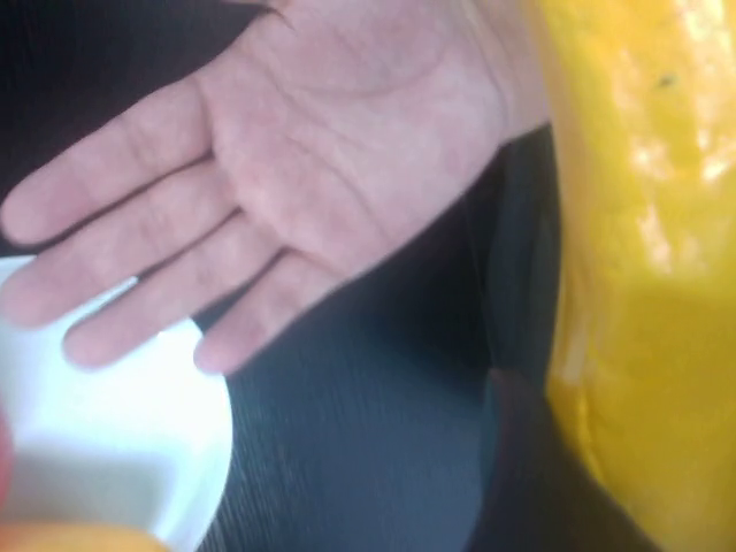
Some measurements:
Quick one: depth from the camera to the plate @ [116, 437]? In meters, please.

Its depth is about 0.353m.

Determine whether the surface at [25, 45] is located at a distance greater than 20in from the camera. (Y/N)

N

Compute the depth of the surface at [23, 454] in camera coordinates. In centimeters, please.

32.8cm from the camera.

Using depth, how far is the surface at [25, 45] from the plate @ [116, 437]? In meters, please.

Close to 0.195m.

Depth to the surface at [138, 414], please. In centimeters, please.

It's 35.8cm away.

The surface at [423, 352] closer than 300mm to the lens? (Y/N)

N

